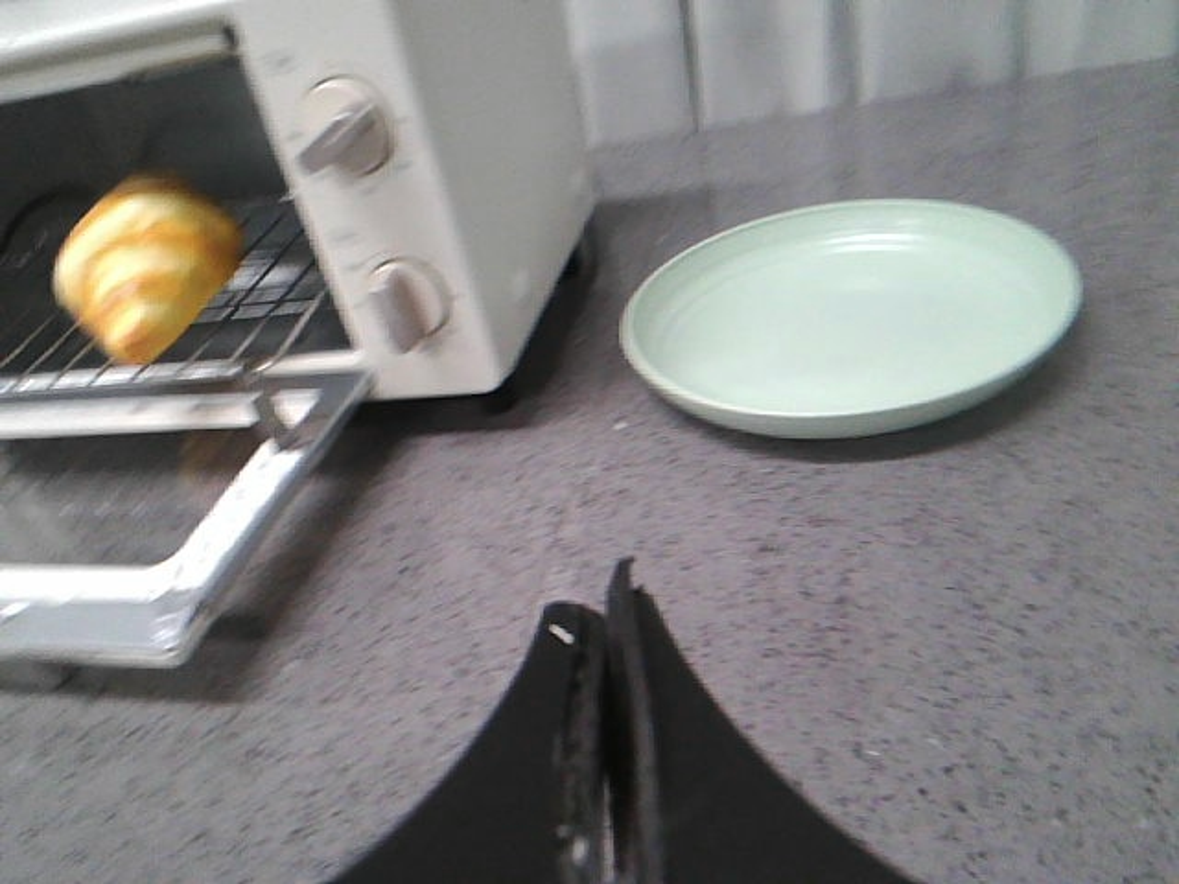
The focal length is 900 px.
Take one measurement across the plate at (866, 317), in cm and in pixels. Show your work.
Real size ≈ 19.2 cm
Edges: (621, 319), (1073, 319)
Size in pixels = 1073 - 621 = 452 px
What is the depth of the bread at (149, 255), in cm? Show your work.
Real size ≈ 8.4 cm
Edges: (85, 329), (202, 195)
Size in pixels = sqrt((202 - 85)^2 + (329 - 195)^2) = 178 px
Distance from the camera = focal length * real size / size in pixels = 900 * 8.4 / 178 = 42.5 cm
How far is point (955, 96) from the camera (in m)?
0.670
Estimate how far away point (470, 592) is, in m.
0.347
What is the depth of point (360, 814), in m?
0.277
